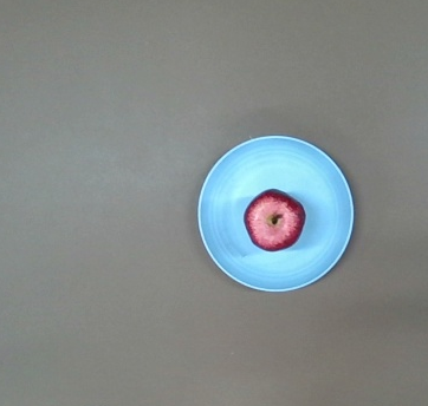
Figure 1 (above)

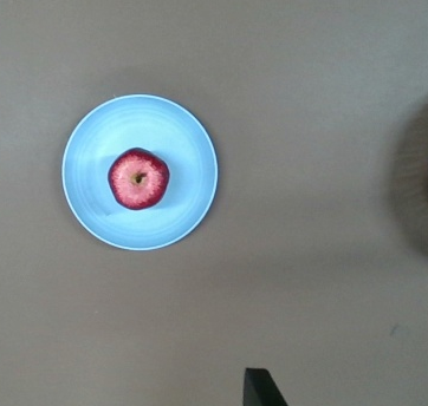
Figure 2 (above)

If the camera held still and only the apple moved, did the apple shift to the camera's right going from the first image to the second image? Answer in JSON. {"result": "no"}
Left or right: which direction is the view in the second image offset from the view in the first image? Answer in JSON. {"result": "right"}
